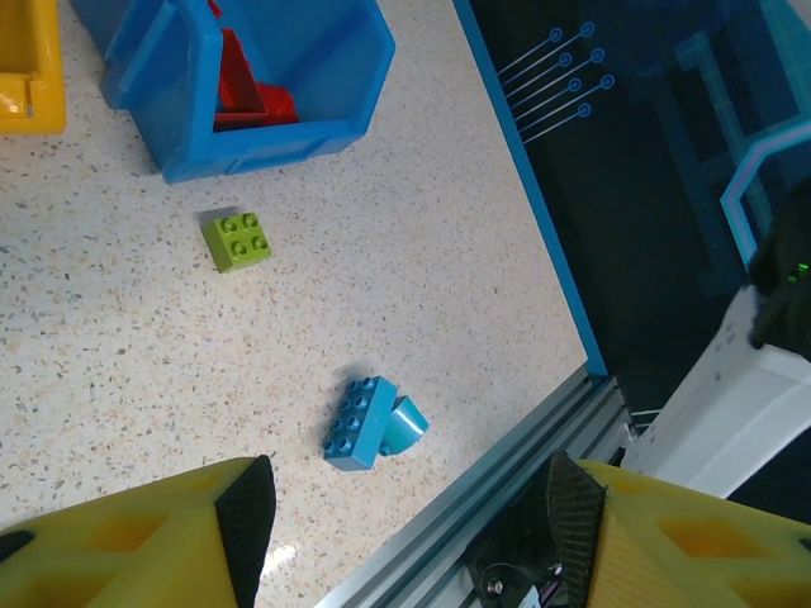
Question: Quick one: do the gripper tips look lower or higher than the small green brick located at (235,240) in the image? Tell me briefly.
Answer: The gripper tips are lower in the image.

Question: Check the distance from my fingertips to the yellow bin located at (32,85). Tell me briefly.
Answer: approx 10.3 in

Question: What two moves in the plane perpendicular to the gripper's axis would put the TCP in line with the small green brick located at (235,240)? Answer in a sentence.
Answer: Shift 4.5 in left and 1.4 in down.

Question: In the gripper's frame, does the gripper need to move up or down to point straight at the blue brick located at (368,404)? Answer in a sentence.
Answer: It's down in the gripper's frame.

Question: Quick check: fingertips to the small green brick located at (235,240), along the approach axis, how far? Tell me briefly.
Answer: Estimated 9.1 in.

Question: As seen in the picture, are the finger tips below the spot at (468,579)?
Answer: No.

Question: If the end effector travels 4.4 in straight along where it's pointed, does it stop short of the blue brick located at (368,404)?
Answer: Yes

